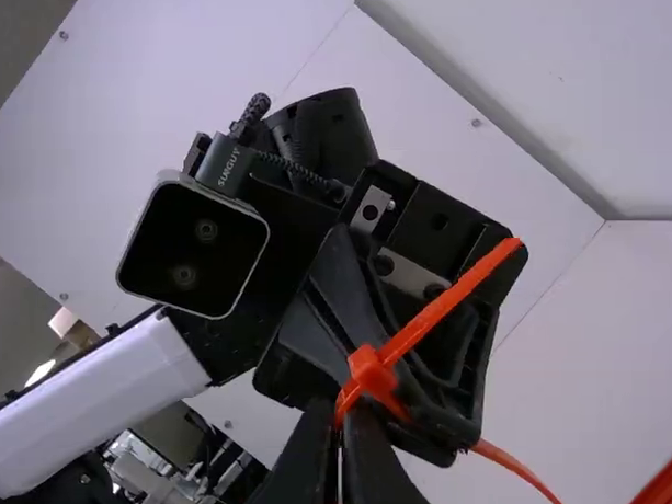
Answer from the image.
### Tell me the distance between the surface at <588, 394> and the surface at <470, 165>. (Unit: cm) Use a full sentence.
The surface at <470, 165> lies at a distance from the surface at <588, 394> of about 42.3 cm.

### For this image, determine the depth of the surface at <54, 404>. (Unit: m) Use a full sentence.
The estimated depth of the surface at <54, 404> from the camera is 0.287 m.

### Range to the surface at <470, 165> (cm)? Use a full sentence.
The surface at <470, 165> is at a depth of 78.0 cm.

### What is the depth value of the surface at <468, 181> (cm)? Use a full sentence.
The camera sees the surface at <468, 181> at a depth of 78.1 cm.

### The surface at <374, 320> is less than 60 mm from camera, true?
no

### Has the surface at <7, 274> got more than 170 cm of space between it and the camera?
yes

